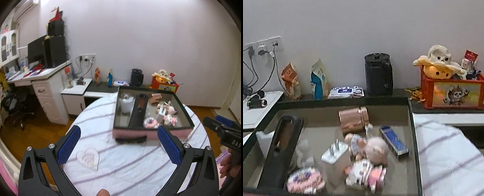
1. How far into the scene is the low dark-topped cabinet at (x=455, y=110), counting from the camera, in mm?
about 1018 millimetres
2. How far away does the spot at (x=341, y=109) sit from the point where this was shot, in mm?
about 432 millimetres
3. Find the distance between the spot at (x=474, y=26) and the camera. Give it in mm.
about 1069 millimetres
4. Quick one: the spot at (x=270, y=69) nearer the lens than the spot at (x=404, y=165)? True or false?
false
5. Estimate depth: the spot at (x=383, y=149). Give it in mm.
about 307 millimetres
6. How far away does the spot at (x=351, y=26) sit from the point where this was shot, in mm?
about 1132 millimetres
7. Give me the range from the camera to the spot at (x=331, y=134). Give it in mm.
about 411 millimetres
